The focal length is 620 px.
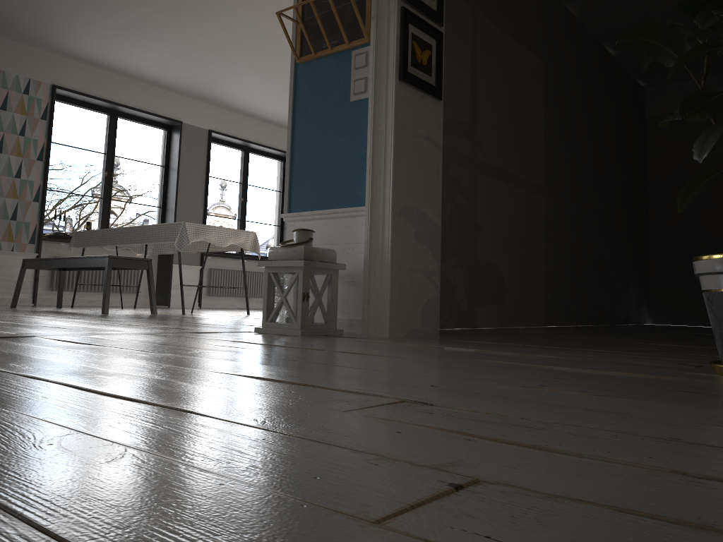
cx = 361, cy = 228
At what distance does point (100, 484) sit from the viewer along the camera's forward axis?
50 centimetres

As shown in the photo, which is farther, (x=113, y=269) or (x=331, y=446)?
(x=113, y=269)

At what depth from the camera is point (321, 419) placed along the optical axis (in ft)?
2.63

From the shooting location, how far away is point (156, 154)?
4393 cm

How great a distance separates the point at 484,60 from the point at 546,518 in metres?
4.39

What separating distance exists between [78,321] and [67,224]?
39.1 meters

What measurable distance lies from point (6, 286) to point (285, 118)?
4.67 m

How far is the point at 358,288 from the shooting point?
9.53 ft

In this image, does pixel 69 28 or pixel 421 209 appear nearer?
pixel 421 209

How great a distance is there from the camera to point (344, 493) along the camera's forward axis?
19.6 inches

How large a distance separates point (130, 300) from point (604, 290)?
5989 millimetres

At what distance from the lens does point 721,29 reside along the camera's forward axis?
1732mm

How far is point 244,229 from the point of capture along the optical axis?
995 centimetres

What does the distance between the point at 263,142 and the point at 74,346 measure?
846 centimetres

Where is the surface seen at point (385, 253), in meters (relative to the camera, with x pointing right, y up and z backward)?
(0.11, -0.11, -2.79)

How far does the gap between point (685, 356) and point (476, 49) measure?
288 centimetres

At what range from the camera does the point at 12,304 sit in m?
5.78

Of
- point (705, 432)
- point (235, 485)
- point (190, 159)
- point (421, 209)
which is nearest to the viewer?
point (235, 485)

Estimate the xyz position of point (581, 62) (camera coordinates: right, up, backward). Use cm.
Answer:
(217, 164, -617)

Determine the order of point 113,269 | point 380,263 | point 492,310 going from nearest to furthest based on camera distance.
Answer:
point 380,263 < point 492,310 < point 113,269

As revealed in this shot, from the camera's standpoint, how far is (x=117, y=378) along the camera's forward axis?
1102 millimetres

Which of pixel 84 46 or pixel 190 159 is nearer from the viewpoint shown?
pixel 84 46

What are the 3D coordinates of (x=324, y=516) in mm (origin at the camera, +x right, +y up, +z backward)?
(-26, -203, -439)
